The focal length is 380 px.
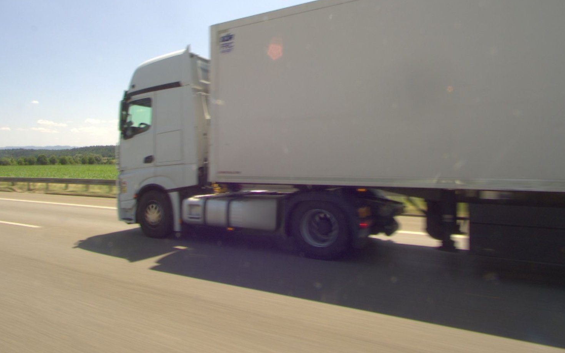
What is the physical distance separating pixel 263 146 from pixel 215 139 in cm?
107

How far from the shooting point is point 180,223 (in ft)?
24.7

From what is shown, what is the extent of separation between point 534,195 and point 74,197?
61.0ft

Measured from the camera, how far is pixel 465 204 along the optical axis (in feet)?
18.3

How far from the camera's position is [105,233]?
829cm

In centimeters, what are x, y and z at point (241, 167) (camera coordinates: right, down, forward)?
(-82, -17, 739)

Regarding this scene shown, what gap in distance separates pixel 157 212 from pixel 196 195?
4.19 ft

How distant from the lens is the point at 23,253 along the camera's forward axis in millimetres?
6210

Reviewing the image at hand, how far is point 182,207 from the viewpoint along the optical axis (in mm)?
7515

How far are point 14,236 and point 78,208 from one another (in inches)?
230

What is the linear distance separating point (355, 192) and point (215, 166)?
8.56 ft

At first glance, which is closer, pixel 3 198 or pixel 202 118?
pixel 202 118

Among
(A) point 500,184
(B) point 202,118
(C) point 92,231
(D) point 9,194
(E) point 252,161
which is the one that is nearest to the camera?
(A) point 500,184

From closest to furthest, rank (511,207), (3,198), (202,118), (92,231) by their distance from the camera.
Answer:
(511,207) → (202,118) → (92,231) → (3,198)

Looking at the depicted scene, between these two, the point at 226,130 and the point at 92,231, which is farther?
the point at 92,231

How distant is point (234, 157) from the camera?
269 inches

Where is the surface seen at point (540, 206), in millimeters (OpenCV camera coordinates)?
(3370, 372, 5284)

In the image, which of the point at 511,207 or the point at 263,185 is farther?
the point at 263,185

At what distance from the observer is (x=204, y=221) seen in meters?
7.18

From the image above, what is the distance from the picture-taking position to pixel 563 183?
15.5 ft

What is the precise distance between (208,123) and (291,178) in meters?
2.04

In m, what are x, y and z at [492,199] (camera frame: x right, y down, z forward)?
(2.85, 0.30, 5.43)

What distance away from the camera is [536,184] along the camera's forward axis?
482 cm
